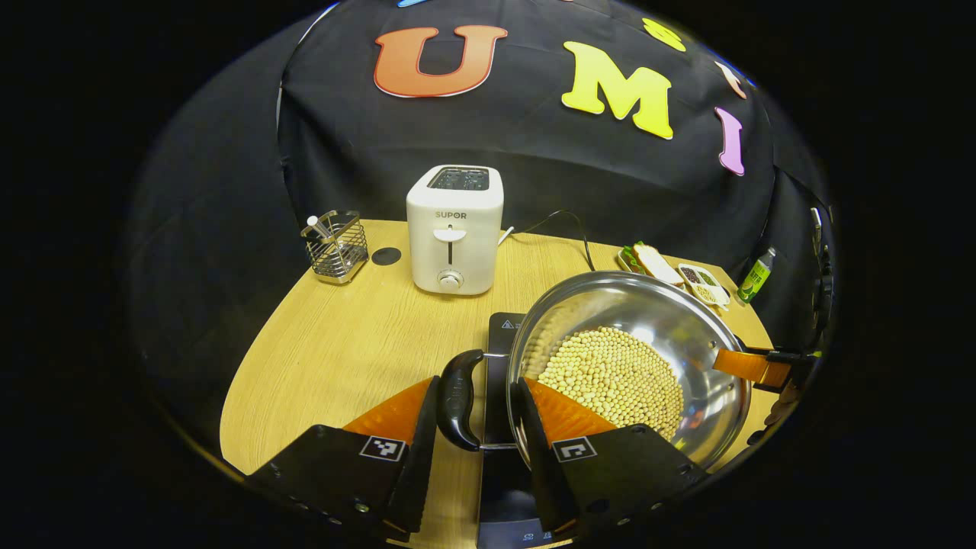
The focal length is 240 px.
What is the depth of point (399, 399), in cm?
11.2
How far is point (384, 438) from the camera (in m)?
0.07
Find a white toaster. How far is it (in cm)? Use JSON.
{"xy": [455, 199], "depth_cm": 24.7}
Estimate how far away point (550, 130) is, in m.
0.43
